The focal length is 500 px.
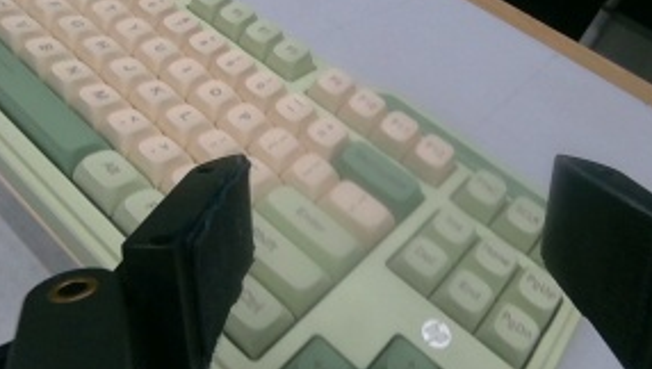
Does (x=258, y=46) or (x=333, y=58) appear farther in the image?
(x=333, y=58)

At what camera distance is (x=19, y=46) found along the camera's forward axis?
0.215m

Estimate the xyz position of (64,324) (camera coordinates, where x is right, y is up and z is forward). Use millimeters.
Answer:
(-32, -17, 63)

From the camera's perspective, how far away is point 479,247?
0.595ft

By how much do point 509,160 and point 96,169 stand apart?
0.215m

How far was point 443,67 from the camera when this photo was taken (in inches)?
13.36

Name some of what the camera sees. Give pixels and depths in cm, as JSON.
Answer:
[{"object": "keyboard", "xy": [163, 48], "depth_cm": 23.0}]

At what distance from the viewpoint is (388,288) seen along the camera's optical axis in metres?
0.173

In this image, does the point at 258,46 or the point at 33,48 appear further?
the point at 258,46

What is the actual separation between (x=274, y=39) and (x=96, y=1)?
0.089 meters

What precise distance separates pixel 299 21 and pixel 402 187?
0.617 ft

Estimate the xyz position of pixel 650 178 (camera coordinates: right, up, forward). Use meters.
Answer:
(0.208, 0.004, 0.302)

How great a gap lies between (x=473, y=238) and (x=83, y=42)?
18.4 cm

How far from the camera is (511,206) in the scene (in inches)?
7.69

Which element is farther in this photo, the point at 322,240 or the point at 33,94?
the point at 33,94

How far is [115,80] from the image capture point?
0.211 m

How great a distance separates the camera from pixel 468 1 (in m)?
0.471

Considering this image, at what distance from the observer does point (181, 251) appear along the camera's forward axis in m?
0.069
